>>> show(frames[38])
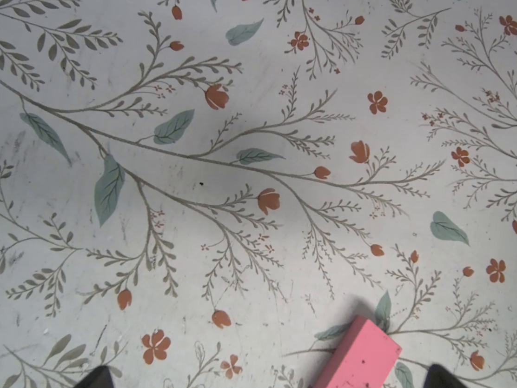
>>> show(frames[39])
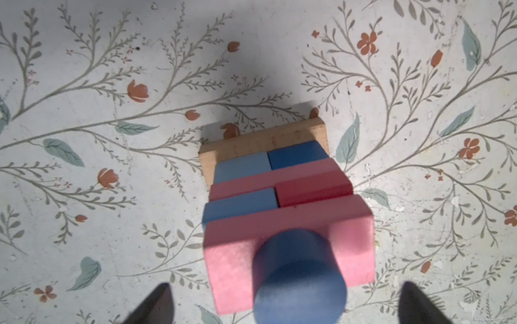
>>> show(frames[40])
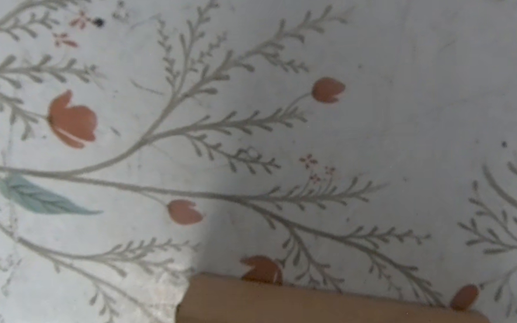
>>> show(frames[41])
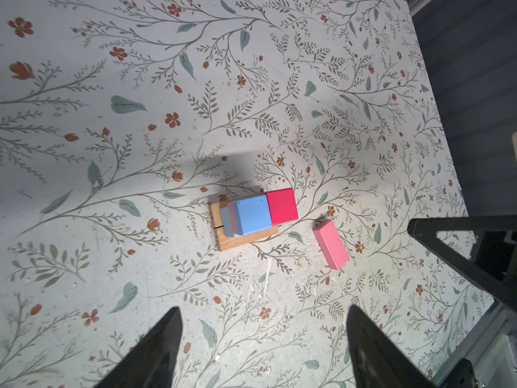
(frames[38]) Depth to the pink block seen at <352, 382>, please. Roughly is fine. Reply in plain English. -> I'd estimate 18cm.
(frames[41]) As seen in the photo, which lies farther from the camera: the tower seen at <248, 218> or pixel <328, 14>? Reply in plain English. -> Pixel <328, 14>.
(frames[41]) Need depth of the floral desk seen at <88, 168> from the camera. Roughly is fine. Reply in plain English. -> Roughly 21cm.
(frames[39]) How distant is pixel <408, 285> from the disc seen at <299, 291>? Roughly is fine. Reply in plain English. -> That's roughly 3cm.
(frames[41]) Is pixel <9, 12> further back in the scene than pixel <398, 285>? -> No.
